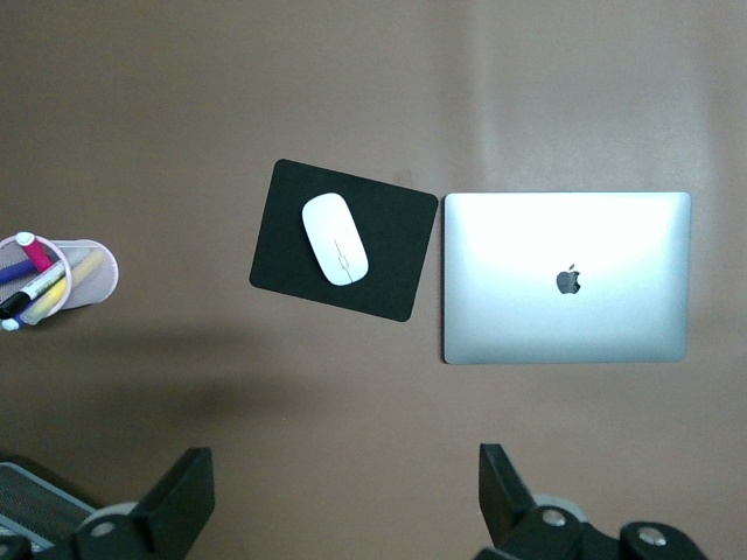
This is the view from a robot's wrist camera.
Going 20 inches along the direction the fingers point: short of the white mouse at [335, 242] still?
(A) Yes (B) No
B
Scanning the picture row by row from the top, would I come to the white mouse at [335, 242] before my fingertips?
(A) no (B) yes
B
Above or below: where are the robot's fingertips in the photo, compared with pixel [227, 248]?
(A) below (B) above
A
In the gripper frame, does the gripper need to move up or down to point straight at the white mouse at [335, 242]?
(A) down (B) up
B
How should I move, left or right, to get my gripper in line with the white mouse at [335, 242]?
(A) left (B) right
A
